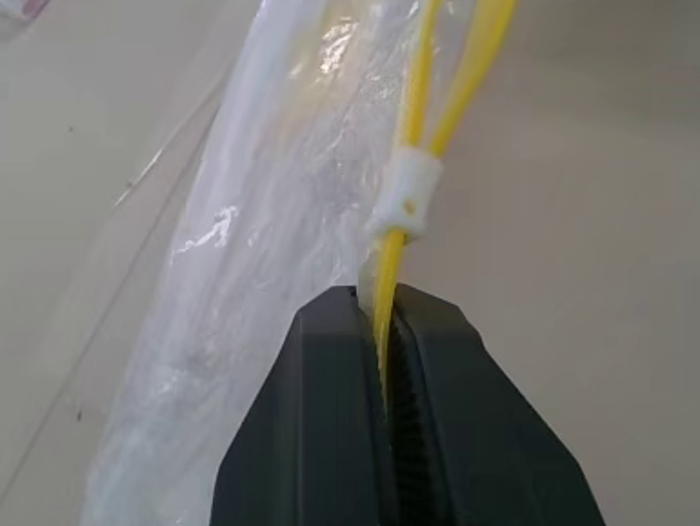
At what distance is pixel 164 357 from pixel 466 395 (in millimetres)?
153

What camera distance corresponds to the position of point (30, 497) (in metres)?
0.215

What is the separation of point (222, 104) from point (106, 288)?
7.4 cm

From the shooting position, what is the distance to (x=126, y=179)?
0.856 feet

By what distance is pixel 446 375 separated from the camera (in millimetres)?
72

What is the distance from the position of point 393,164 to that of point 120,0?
0.950 feet

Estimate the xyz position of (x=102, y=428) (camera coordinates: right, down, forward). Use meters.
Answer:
(-0.075, 0.050, 0.211)

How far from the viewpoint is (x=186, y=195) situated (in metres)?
0.234

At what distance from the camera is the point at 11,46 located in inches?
14.58

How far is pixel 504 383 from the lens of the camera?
7.2cm

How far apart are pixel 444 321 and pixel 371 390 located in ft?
0.044

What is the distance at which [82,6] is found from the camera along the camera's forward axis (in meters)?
0.351

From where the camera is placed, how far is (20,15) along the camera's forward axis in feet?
1.218

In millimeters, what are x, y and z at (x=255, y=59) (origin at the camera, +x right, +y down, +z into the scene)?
(-32, -69, 239)

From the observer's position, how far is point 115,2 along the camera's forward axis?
0.335 m

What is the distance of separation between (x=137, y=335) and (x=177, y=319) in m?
0.021

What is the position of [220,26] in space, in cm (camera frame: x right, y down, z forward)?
(-5.0, -9.2, 27.4)

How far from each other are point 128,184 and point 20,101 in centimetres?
12.0
